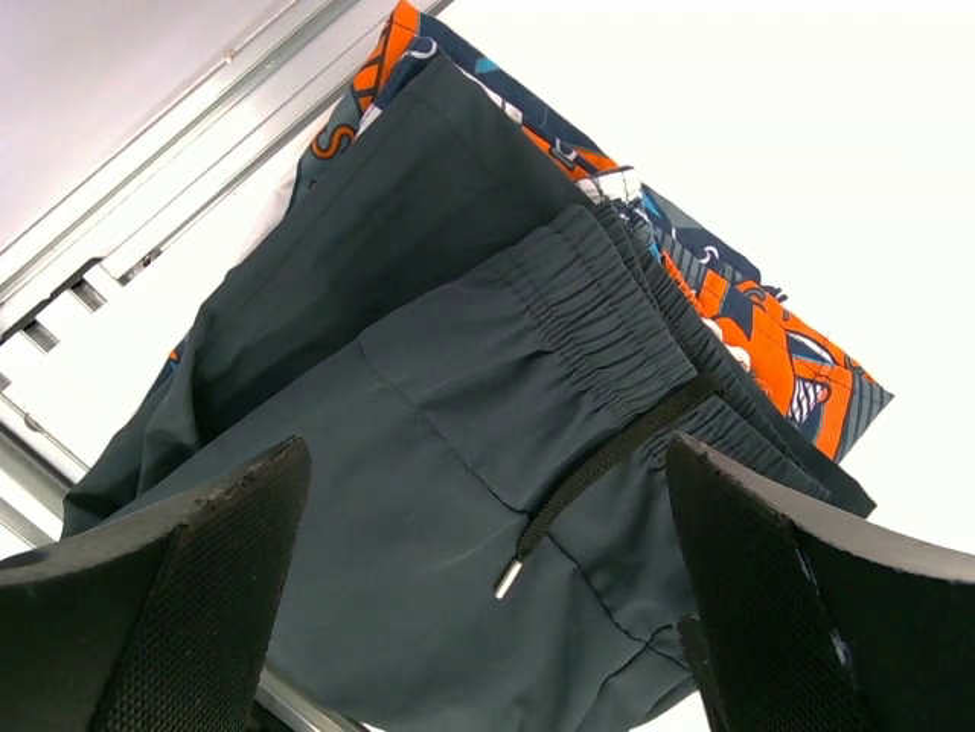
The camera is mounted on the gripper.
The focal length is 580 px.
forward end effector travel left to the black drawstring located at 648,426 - 52 millimeters
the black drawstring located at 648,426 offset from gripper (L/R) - Right: 76 millimeters
